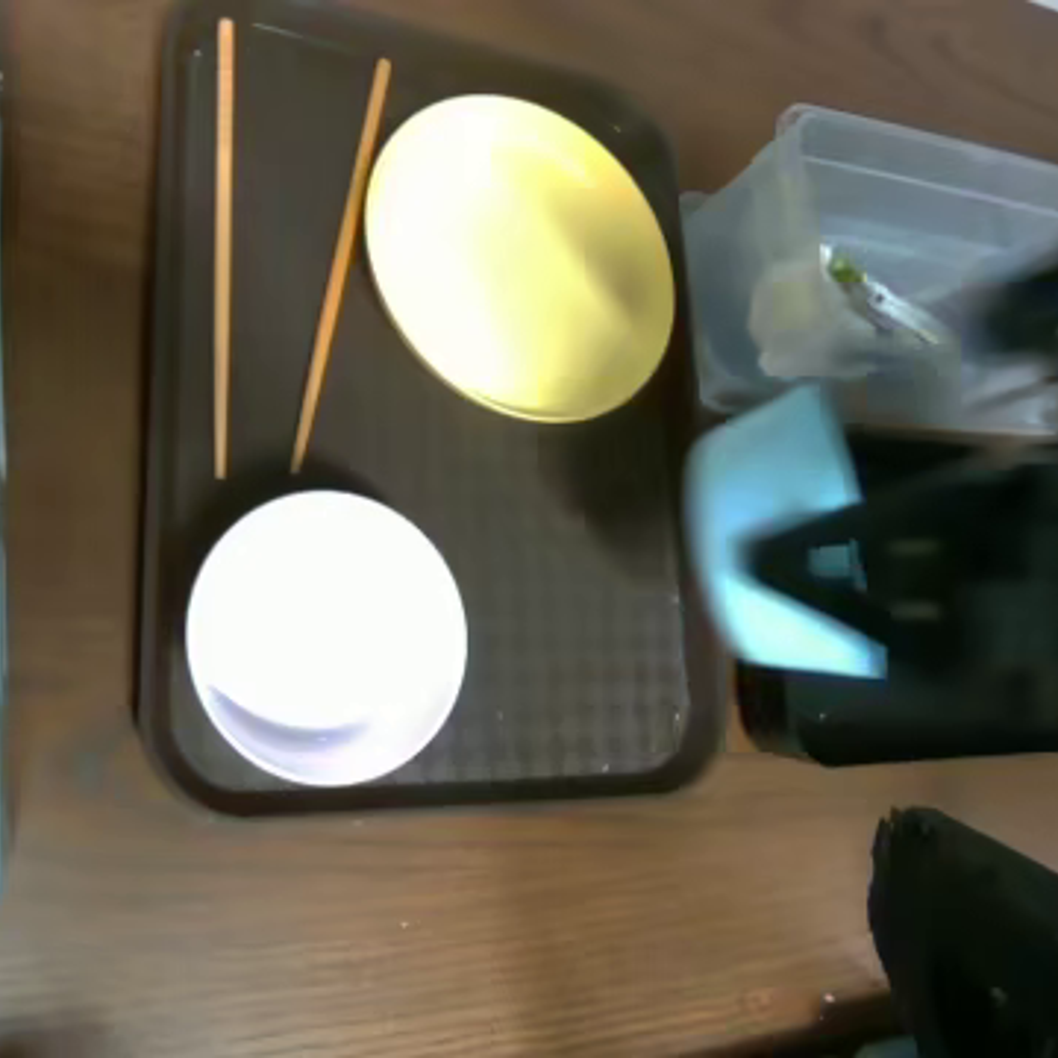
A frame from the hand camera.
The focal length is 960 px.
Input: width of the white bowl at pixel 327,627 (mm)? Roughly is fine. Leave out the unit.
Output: 120
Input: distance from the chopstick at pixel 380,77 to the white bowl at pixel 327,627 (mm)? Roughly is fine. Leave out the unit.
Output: 297
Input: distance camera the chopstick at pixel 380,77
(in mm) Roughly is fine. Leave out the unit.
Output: 509
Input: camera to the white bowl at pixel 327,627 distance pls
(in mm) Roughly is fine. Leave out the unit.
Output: 431
